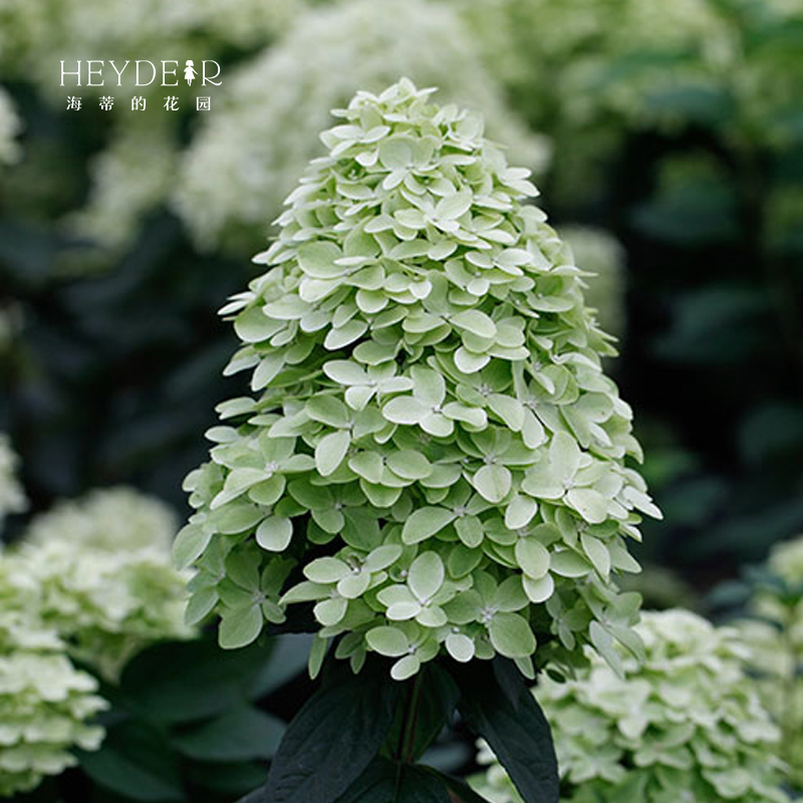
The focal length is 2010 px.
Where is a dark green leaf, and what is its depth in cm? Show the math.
Position in the image: (191, 679)
Edge pixels: (122, 693), (269, 658)
Apparent span = √((269 - 122)² + (693 - 658)²) = 151 px
Real span ≈ 6.6 cm
Distance = focal length × real span / apparent span = 2010 × 6.6 / 151 = 87.9 cm
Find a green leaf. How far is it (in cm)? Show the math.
Position in the image: (233, 737)
Edge pixels: (175, 745), (284, 729)
Apparent span = √((284 - 175)² + (745 - 729)²) = 110 px
Real span ≈ 4.8 cm
Distance = focal length × real span / apparent span = 2010 × 4.8 / 110 = 87.7 cm
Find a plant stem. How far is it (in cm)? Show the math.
Position in the image: (410, 723)
Edge pixels: (403, 761), (420, 672)
Apparent span = √((420 - 403)² + (761 - 672)²) = 91 px
Real span ≈ 3.3 cm
Distance = focal length × real span / apparent span = 2010 × 3.3 / 91 = 72.9 cm
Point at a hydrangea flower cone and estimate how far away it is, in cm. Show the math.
Position in the image: (420, 417)
Edge pixels: (399, 83), (432, 657)
Apparent span = √((432 - 399)² + (657 - 83)²) = 575 px
Real span ≈ 20.0 cm
Distance = focal length × real span / apparent span = 2010 × 20.0 / 575 = 69.9 cm
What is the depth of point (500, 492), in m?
0.680
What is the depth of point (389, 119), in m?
0.729
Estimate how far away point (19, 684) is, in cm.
81.8
